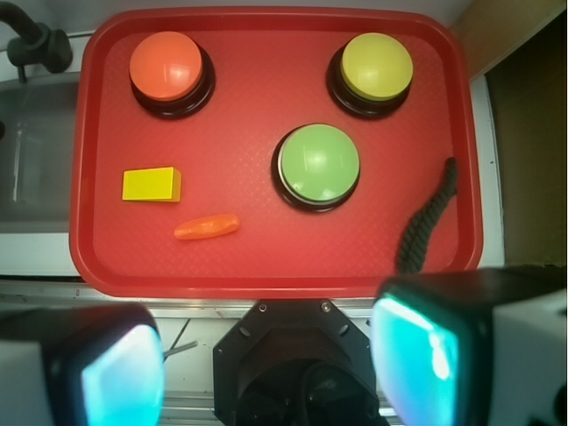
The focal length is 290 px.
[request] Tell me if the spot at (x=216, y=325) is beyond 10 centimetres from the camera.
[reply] Yes.
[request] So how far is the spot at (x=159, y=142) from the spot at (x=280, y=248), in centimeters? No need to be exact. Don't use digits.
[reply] Seventeen centimetres.
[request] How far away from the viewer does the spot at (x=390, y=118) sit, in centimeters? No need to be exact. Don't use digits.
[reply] Thirty-one centimetres.
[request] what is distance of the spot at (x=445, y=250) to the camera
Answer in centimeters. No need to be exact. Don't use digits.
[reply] Thirty centimetres.
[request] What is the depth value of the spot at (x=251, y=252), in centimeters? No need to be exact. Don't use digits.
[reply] Twenty-nine centimetres.
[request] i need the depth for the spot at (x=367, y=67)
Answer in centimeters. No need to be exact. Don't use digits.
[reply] Twenty-eight centimetres.
